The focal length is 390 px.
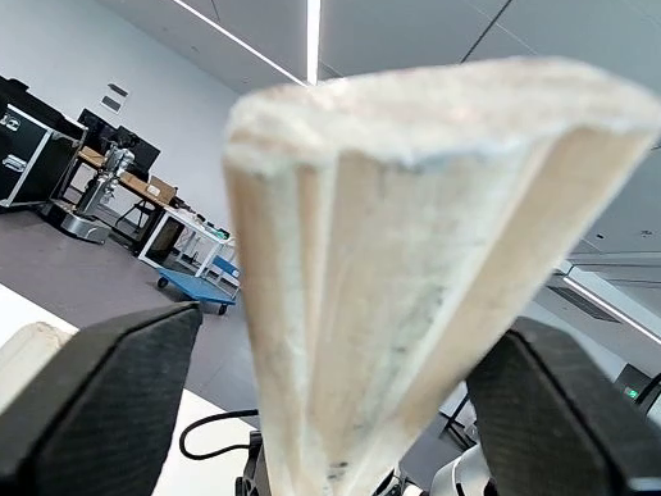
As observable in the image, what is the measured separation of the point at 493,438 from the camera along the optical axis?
0.238 feet

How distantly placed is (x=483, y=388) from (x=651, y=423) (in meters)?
0.030

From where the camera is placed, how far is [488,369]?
7.6 cm

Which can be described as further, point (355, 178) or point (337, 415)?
point (337, 415)

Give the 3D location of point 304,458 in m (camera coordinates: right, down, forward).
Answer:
(-0.006, 0.050, 0.087)

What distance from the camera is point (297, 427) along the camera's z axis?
0.260ft

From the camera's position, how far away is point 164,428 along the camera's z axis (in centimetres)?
7.5

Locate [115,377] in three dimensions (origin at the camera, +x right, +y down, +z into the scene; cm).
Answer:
(-3.4, 2.1, 5.9)

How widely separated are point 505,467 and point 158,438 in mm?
66

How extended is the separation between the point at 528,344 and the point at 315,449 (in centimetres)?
5.1

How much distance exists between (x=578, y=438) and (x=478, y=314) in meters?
0.022

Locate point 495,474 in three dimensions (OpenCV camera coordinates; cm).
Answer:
(3.2, 4.4, 7.1)

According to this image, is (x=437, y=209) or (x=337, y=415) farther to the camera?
(x=337, y=415)

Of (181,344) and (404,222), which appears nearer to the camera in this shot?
(404,222)

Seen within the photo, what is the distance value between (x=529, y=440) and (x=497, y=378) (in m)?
0.013

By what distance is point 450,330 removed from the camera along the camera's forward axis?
6.5 centimetres

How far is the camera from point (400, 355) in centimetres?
6.5

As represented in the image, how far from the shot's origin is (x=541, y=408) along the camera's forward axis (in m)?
0.059

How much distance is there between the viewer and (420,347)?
0.065 metres

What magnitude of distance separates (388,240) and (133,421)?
5.4 centimetres

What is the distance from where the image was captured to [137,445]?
64mm
